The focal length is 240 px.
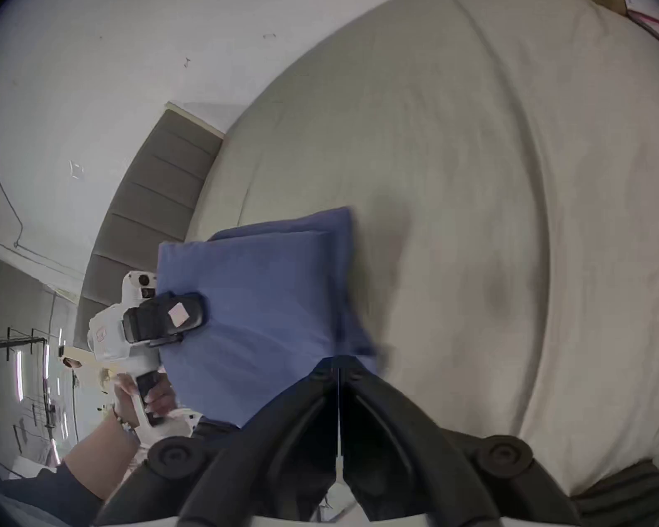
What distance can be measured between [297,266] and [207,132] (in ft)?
4.007

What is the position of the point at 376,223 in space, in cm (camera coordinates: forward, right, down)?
(22.8, 4.7, -3.9)

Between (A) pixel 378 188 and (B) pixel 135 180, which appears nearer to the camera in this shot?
(A) pixel 378 188

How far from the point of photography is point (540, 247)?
4.84 inches

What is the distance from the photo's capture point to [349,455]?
8.2 centimetres

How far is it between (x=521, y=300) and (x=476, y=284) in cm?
3.7

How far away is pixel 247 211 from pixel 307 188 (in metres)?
0.180

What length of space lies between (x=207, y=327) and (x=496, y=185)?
0.292 metres

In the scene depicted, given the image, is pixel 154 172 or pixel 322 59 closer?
pixel 322 59

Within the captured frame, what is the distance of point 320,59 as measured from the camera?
531 mm

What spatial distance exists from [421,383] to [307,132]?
41.7 centimetres

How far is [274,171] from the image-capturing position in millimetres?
421

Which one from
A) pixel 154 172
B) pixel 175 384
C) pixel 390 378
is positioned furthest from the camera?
pixel 154 172

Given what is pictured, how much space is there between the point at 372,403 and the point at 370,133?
300mm

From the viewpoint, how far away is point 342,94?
359 millimetres

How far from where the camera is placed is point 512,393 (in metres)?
0.111

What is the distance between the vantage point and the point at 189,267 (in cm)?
21.0

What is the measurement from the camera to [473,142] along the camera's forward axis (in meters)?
0.176

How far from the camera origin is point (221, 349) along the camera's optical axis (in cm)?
19.8

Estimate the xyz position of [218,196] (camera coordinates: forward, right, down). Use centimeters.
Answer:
(64.6, -33.6, -20.3)

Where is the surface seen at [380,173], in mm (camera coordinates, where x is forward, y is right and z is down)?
(243, 55, -99)

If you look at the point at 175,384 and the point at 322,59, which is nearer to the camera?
the point at 175,384

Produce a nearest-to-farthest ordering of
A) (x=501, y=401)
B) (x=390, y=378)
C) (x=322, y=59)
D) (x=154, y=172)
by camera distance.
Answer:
1. (x=501, y=401)
2. (x=390, y=378)
3. (x=322, y=59)
4. (x=154, y=172)
